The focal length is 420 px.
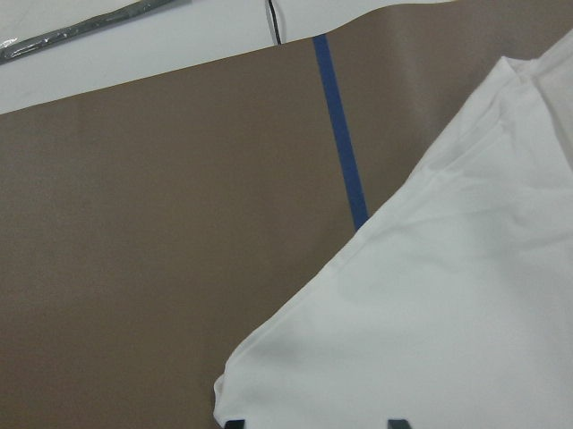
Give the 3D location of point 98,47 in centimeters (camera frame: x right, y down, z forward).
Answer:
(-19.3, -17.4, 42.6)

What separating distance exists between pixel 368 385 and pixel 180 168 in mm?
190

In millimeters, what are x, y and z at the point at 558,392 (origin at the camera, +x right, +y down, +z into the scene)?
(149, 97, 227)

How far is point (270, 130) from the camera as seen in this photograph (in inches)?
11.62

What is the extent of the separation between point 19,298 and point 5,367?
4.7 cm

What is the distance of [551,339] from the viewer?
234 mm

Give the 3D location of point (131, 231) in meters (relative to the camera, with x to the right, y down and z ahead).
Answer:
(-0.109, 0.010, 0.291)

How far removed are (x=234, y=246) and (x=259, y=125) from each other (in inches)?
3.50

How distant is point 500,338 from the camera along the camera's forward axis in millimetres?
239

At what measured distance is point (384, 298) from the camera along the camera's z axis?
0.809 feet

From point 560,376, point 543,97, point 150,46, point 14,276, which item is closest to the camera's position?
point 560,376

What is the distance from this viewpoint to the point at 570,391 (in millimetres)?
226

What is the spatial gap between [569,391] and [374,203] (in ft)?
0.49

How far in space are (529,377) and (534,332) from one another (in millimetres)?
25

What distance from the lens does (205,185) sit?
0.957 feet

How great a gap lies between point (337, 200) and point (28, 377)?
0.777ft

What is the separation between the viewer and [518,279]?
24.6 cm

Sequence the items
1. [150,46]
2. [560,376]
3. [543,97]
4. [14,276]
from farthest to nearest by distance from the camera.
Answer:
[150,46]
[14,276]
[543,97]
[560,376]

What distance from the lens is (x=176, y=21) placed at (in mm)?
421

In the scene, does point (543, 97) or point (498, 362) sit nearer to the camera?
point (498, 362)

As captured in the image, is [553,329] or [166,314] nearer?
[553,329]

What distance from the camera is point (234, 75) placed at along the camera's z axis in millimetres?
312

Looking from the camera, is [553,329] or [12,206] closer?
[553,329]
